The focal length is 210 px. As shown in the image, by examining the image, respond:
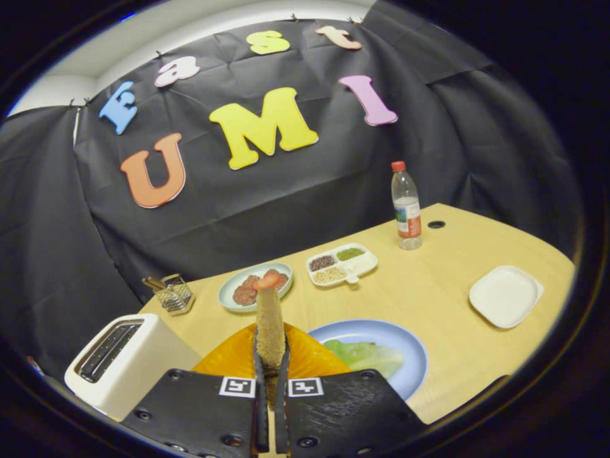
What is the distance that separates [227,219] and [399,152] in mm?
794

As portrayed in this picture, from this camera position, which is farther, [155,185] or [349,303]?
[155,185]

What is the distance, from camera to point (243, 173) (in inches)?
28.30

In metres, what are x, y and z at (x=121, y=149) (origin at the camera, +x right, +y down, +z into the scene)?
(-0.836, -0.442, 0.580)

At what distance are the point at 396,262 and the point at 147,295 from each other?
106.9 centimetres

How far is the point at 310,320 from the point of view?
0.34m

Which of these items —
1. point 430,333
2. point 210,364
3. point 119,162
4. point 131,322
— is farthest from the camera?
point 119,162

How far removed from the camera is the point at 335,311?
345mm

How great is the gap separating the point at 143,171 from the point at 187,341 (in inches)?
30.82

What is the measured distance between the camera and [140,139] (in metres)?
0.60

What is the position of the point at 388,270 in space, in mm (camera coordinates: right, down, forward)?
(188, 103, 420)

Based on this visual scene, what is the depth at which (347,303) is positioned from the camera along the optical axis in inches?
14.07

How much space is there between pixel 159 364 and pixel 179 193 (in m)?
0.74

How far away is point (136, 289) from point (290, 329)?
1.04 meters

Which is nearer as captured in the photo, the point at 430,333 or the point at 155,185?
the point at 430,333

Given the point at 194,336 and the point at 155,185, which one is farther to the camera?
the point at 155,185

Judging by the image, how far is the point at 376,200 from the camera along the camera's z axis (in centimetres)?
80.9

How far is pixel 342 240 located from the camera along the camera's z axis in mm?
682

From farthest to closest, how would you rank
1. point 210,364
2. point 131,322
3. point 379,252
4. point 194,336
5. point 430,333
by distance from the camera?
point 379,252
point 194,336
point 430,333
point 131,322
point 210,364

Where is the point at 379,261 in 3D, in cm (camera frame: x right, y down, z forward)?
(18.5, 8.8, 47.4)

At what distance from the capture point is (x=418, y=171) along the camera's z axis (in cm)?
79.2

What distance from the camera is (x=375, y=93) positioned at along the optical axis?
2.197ft

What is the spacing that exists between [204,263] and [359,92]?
3.538ft
